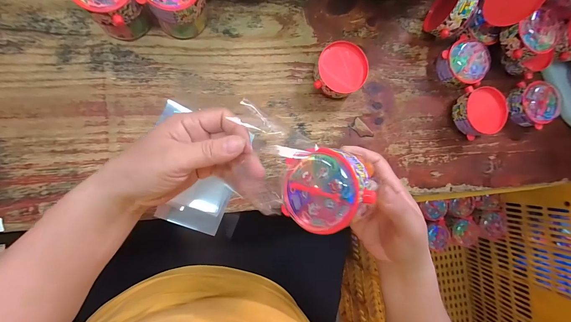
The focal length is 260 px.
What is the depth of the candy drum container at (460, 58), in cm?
39.4
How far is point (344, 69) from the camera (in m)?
0.333
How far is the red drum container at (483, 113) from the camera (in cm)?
39.3
